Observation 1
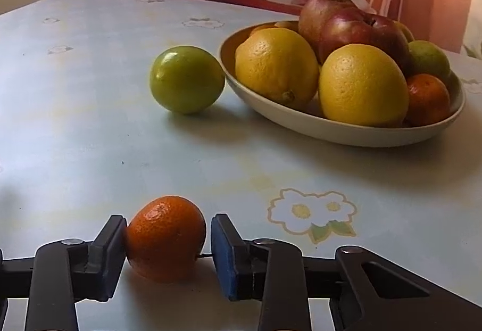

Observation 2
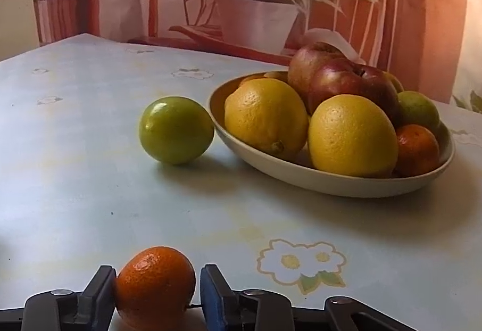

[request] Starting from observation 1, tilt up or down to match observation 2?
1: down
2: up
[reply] 2
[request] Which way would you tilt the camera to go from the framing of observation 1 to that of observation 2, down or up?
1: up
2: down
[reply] 1
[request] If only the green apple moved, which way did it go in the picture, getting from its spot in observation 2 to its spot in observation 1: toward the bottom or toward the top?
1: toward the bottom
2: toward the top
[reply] 2
